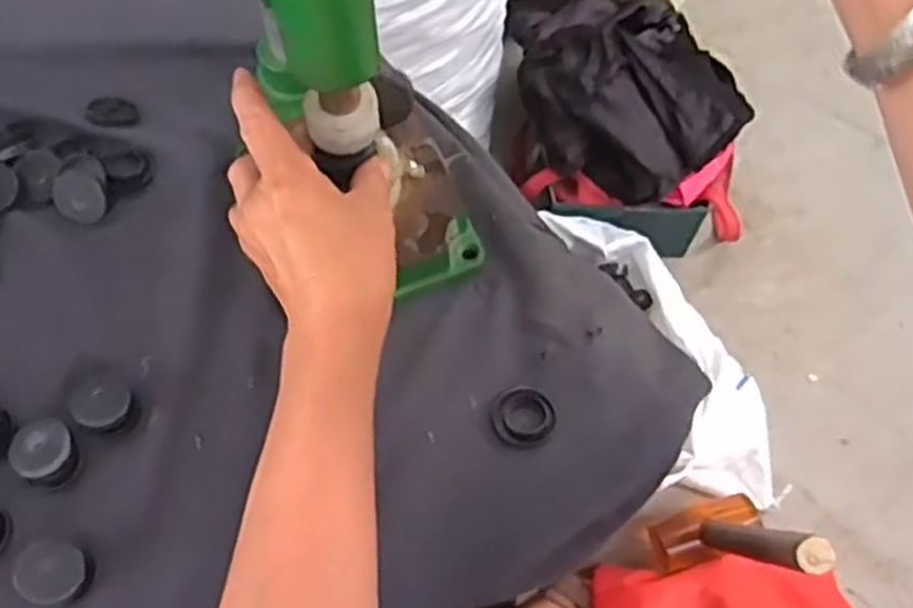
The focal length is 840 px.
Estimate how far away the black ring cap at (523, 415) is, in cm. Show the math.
Opposite edges: (489, 418), (556, 418)
Real size ≈ 3.6 cm
Size in the image = 556 − 489 = 67 px
Depth = focal length × real size ÷ size in the image = 840 × 3.6 ÷ 67 = 45.1 cm
